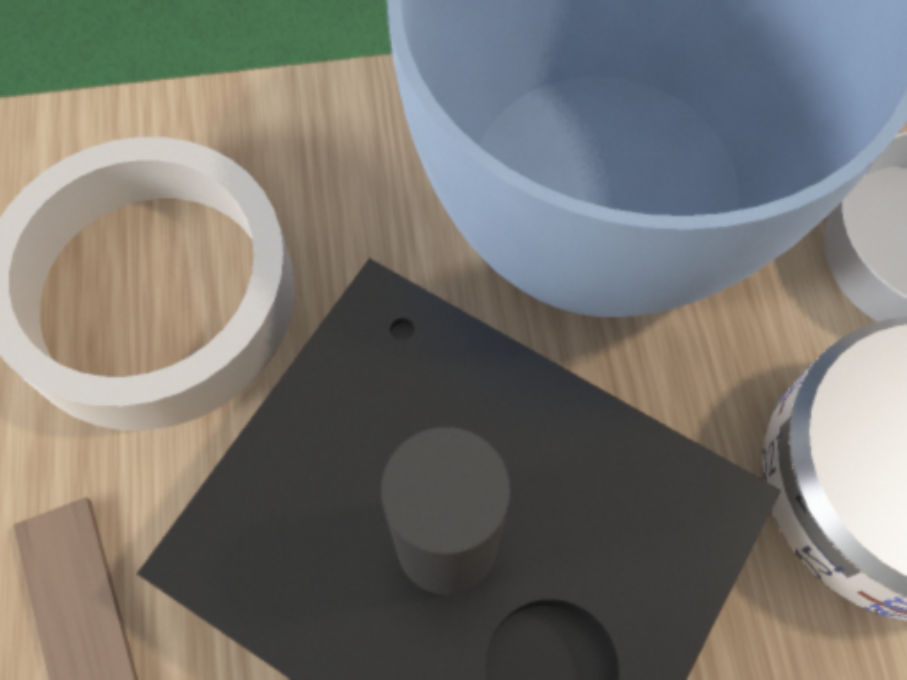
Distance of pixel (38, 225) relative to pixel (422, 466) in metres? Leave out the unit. 0.177
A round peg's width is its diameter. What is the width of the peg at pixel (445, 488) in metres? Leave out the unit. 0.028
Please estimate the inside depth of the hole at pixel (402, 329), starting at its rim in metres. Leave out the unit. 0.004
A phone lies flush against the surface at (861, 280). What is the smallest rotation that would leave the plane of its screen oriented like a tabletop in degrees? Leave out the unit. 85
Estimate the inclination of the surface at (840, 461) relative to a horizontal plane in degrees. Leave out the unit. 0
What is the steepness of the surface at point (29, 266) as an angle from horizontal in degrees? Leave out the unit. 90
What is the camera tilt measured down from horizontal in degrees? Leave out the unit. 67
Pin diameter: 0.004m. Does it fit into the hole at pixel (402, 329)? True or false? True
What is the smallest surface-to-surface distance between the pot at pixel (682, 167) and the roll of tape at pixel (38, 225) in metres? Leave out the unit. 0.051
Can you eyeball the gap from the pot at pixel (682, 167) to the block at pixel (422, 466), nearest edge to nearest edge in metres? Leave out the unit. 0.016
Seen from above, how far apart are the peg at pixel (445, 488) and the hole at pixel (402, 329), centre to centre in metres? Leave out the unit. 0.065
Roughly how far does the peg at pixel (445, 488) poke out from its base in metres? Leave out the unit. 0.061
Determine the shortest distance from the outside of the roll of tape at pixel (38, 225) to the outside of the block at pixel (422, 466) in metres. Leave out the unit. 0.016
